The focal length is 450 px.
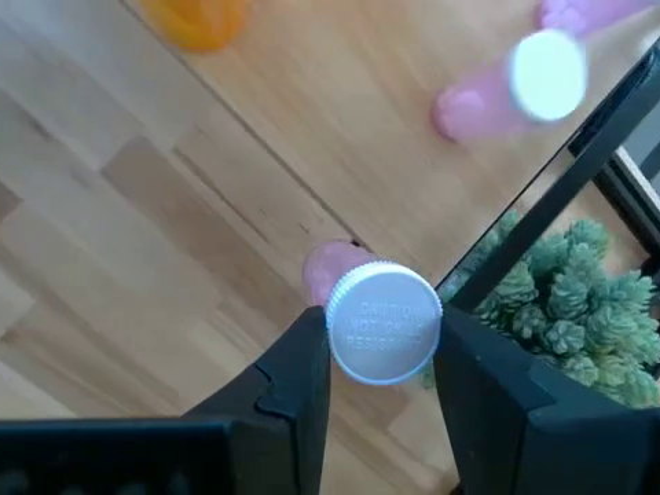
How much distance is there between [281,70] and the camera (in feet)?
0.579

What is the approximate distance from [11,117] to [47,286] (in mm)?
110

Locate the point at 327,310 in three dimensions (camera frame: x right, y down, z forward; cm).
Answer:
(0.0, 1.4, 9.7)

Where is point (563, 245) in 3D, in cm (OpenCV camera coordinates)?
(13.6, -0.1, 25.4)

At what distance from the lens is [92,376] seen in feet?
1.011

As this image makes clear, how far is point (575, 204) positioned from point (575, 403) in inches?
14.50

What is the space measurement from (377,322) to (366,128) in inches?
4.37

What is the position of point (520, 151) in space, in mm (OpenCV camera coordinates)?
(87, -44, 201)

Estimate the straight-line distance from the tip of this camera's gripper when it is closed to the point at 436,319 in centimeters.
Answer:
1.6

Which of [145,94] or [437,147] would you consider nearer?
[437,147]

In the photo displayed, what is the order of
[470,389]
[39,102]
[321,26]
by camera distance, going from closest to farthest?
[470,389] < [321,26] < [39,102]

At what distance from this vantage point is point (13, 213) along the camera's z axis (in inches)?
11.36

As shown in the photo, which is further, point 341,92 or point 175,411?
point 175,411

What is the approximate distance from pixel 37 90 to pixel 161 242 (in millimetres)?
122

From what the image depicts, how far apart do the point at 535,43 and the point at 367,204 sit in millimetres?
85

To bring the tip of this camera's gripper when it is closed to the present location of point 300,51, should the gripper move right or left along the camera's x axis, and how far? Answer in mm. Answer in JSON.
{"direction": "left", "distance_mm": 25}

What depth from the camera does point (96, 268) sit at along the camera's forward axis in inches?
11.91

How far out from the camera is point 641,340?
0.827 ft

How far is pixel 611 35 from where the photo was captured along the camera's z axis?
0.205 metres

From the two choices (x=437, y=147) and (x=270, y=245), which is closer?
(x=437, y=147)

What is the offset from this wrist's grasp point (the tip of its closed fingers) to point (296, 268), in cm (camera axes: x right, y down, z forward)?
(-3.8, -0.3, 22.4)

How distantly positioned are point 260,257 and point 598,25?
0.240 meters

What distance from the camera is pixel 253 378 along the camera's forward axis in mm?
69

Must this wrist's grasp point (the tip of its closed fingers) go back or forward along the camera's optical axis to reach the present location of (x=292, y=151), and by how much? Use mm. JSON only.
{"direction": "forward", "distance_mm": 71}

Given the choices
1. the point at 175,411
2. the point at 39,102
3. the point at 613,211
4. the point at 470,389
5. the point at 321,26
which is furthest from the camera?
the point at 613,211

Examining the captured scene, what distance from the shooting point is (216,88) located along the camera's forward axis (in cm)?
17.2

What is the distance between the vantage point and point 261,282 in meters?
0.328
